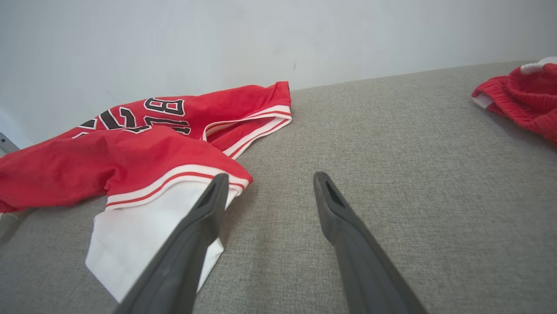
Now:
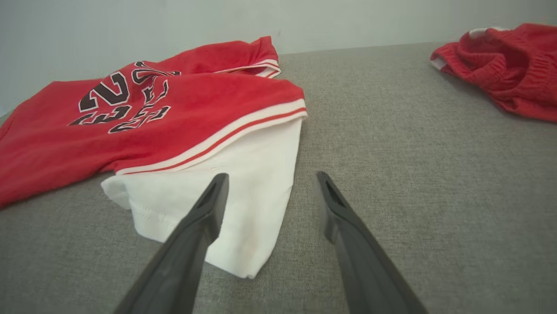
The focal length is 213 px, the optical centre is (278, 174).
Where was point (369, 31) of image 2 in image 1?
[390, 56]
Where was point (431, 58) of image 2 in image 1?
[473, 95]
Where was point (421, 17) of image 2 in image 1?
[447, 37]
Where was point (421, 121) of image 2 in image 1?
[475, 184]
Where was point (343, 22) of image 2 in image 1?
[362, 49]
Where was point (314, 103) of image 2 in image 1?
[341, 159]
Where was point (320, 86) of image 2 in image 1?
[345, 135]
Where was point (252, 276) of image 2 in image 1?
out of view
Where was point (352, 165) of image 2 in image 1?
[396, 253]
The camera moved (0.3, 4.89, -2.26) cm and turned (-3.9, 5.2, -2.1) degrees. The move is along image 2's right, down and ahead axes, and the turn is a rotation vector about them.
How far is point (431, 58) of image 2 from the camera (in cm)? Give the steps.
Match in image 1: (473, 95)
Lens distortion: too large to triangulate
Estimated depth ~ 24.6 cm
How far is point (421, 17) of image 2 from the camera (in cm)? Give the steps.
Match in image 1: (447, 37)
Lens distortion: too large to triangulate
Estimated depth ~ 44.6 cm
